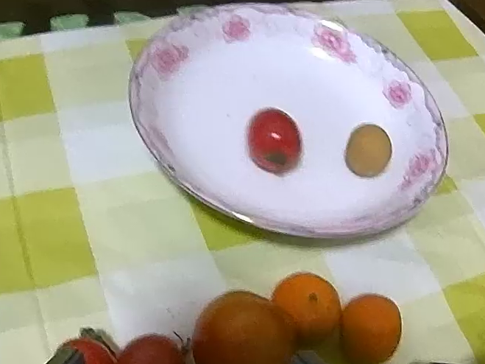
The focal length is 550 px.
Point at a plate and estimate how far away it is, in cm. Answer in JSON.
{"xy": [193, 61], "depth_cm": 32.9}
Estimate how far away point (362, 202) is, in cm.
29.2
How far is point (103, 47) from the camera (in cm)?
35.0
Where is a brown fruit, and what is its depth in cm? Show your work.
Pixel: (368, 150)
Edge pixels: (368, 124), (368, 177)
Span in the image = 177 - 124 = 53 px
Real span ~ 3.0 cm
Distance from the camera = focal length * real span / span in the image = 550 * 3.0 / 53 = 31.1 cm
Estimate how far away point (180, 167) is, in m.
0.273
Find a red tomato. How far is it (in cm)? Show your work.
Pixel: (274, 138)
Edge pixels: (274, 108), (274, 174)
Span in the image = 174 - 108 = 66 px
Real span ~ 3.5 cm
Distance from the camera = focal length * real span / span in the image = 550 * 3.5 / 66 = 29.2 cm
